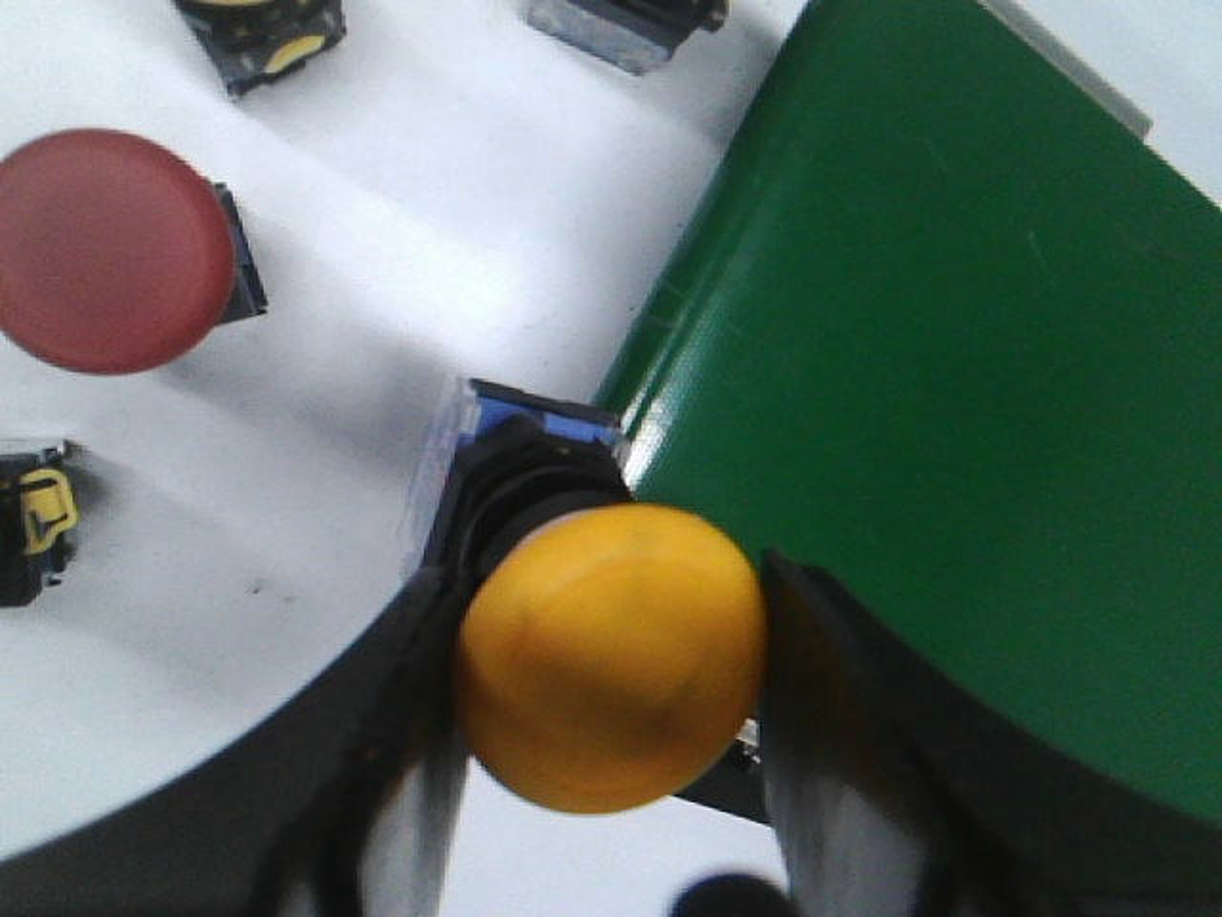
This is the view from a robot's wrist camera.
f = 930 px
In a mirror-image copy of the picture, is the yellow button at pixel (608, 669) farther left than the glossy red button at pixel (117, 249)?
Yes

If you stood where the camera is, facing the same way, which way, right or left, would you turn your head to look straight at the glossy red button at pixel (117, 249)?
Left

